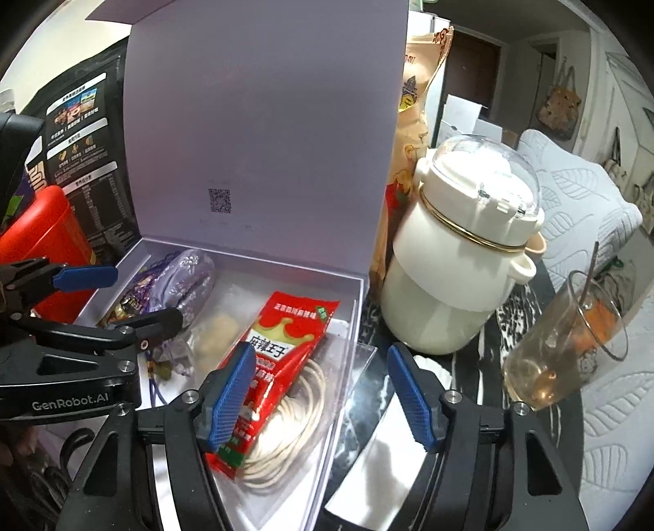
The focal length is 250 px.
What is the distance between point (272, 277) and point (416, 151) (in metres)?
0.141

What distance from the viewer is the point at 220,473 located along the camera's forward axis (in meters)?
0.103

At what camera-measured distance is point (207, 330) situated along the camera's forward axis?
0.582 ft

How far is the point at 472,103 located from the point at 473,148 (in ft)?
1.575

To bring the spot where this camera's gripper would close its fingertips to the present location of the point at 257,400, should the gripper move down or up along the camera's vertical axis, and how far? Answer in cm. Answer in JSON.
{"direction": "down", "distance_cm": 3.2}

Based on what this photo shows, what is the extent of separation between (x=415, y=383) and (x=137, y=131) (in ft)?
0.829

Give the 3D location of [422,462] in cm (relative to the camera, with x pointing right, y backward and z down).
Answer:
(7.2, -13.4, 13.2)

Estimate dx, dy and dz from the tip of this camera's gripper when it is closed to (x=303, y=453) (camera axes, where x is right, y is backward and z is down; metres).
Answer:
(-0.011, 0.019, 0.056)

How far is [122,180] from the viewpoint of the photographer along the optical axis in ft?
0.598

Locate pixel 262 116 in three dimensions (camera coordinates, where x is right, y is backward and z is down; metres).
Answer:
(-0.035, -0.123, -0.096)

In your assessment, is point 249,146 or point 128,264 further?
point 128,264

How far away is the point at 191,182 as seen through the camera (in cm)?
15.9

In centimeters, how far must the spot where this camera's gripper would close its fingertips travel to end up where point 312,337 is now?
2.4

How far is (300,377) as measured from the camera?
5.56 inches

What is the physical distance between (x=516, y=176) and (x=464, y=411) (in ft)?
0.425

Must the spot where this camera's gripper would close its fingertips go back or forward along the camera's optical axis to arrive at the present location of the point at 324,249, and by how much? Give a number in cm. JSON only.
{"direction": "forward", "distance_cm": 4.1}

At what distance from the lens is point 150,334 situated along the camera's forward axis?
0.106 meters

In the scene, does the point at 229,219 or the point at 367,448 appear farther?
the point at 229,219

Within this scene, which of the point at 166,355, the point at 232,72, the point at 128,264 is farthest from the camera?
the point at 128,264

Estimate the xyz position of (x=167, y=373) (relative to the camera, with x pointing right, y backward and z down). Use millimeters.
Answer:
(-124, -165, 76)

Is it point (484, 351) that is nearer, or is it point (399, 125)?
point (399, 125)

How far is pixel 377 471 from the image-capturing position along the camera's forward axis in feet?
0.386

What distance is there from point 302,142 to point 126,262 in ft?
0.637

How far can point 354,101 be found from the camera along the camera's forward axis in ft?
0.360

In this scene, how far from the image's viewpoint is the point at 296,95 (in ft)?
0.370

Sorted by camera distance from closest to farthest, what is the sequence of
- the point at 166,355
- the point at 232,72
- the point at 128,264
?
the point at 232,72
the point at 166,355
the point at 128,264

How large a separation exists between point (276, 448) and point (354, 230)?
13.8 centimetres
